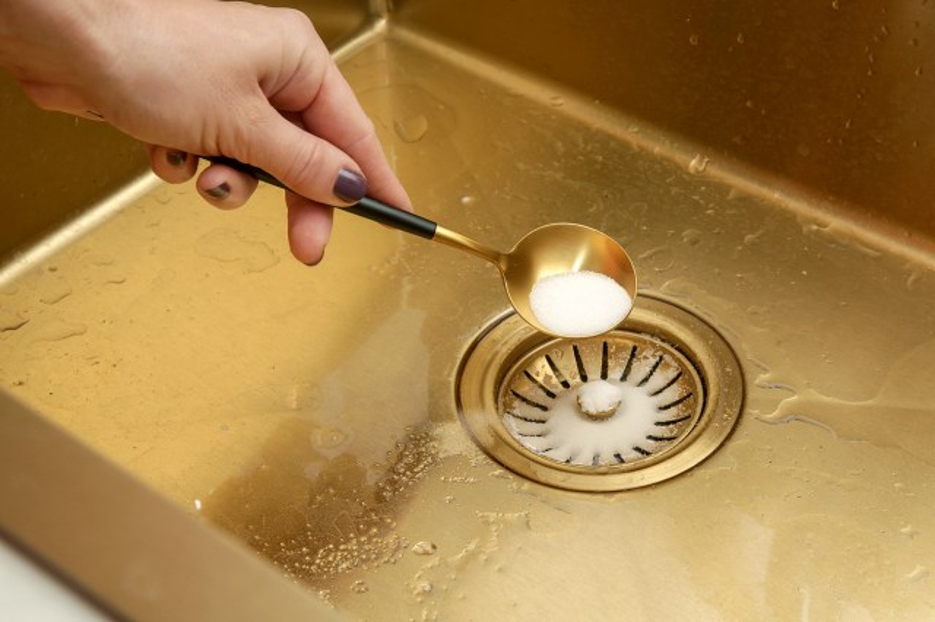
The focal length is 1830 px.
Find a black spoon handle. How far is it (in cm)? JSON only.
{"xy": [358, 209], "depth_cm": 61.4}
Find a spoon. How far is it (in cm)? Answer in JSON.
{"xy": [512, 265], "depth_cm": 67.6}
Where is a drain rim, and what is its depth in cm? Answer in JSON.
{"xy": [601, 478], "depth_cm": 63.8}
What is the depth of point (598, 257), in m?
0.678
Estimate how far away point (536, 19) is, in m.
0.774
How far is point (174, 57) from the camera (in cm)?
57.2
